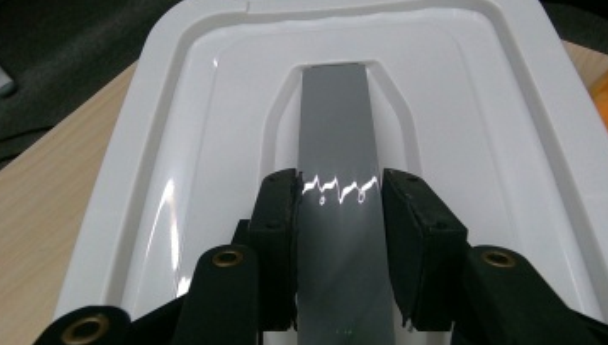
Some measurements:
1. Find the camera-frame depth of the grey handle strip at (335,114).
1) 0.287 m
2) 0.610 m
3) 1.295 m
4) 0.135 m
4)
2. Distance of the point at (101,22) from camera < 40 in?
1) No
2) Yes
1)
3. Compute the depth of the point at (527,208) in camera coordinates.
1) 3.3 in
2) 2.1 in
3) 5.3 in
3)
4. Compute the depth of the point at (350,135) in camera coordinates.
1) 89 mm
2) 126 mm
2)
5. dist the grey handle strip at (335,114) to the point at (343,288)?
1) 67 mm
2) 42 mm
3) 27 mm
1)
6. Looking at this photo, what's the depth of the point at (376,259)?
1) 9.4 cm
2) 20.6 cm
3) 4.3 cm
1)
